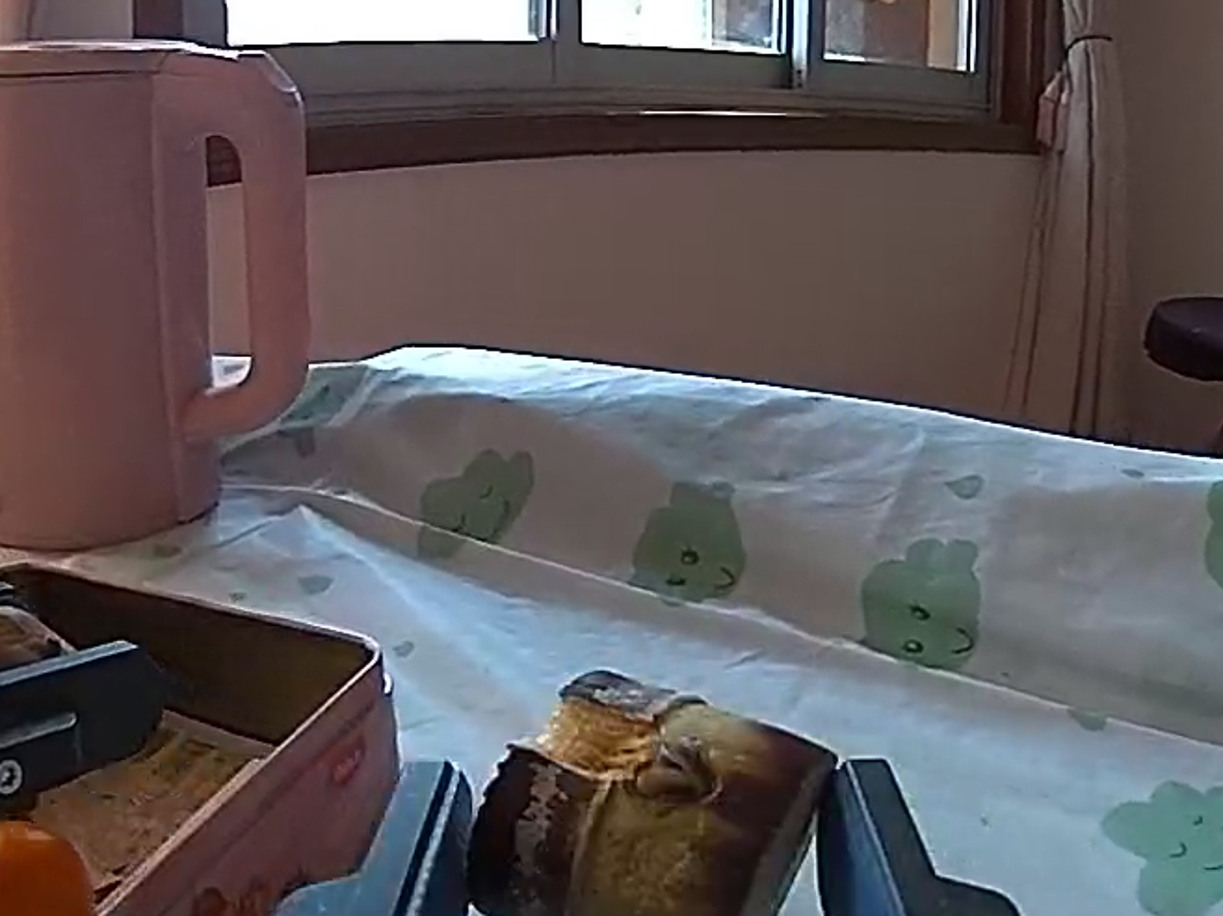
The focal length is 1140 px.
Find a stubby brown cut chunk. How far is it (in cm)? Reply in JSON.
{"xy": [647, 864], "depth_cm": 10.7}
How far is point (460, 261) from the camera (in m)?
1.409
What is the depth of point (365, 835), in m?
0.277
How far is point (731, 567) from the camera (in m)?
0.422
